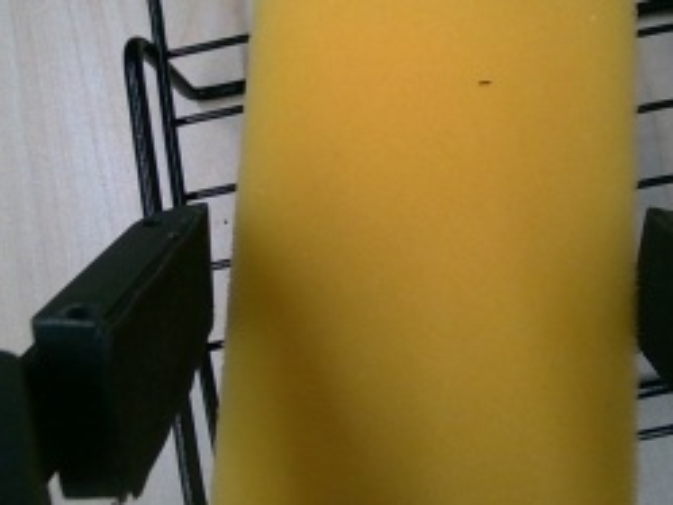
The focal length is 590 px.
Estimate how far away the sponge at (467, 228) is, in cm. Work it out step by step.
True size ~ 6.3 cm
Edges: (236, 228), (631, 228)
Size in the image = 631 - 236 = 395 px
Distance from the camera = focal length * true size / size in the image = 590 * 6.3 / 395 = 9.4 cm
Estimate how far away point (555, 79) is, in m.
0.10
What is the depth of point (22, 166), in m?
0.17
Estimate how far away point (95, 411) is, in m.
0.06
